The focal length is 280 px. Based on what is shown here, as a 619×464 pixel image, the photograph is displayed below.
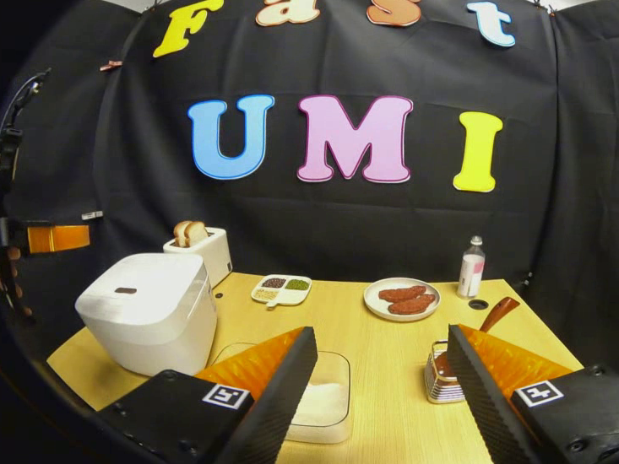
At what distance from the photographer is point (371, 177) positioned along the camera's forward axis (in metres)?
0.812

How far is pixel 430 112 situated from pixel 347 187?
39.0cm

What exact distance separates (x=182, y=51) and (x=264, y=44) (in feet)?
1.163

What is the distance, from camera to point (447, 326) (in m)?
0.537

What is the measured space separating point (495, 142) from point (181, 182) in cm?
112.5

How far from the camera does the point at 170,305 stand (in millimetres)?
379

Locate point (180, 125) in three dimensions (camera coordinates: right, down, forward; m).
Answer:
(-0.493, -0.405, 0.828)

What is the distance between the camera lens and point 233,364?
0.109 meters

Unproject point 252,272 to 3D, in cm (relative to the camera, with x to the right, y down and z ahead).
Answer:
(-21.2, 16.9, 97.2)

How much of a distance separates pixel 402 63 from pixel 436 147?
0.346 metres

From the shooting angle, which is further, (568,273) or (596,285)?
(568,273)

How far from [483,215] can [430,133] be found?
0.381 metres

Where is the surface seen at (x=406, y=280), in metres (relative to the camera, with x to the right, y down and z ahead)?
(0.277, 0.166, 0.745)

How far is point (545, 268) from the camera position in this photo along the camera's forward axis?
76.8cm

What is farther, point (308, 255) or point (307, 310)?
point (308, 255)

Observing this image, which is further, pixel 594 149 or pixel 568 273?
pixel 568 273

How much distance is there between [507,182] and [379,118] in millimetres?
530

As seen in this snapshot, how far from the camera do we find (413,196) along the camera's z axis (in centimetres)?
81.3

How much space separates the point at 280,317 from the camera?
647 mm

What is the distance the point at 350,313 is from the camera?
0.645 metres

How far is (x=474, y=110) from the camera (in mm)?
698
